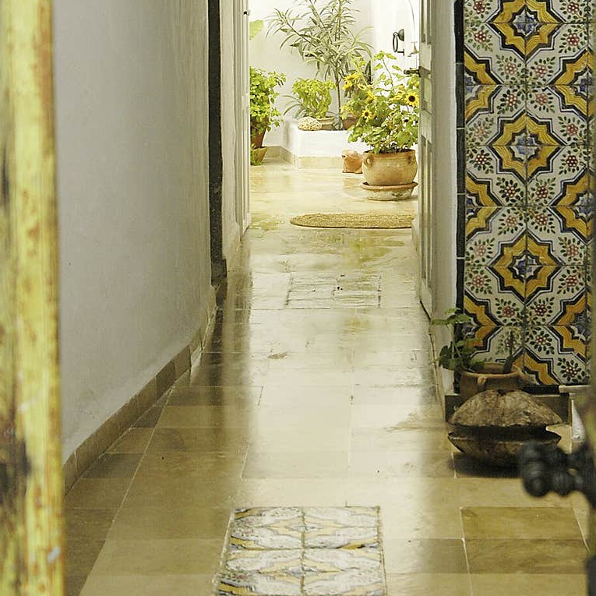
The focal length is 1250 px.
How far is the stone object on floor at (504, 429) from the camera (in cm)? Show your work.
Endpoints: (449, 422), (561, 422)
Actual size ≈ 36.5 cm
Size in pixels = 561 − 449 = 112 px
Depth = focal length × actual size ÷ size in pixels = 1250 × 36.5 ÷ 112 = 407.4 cm
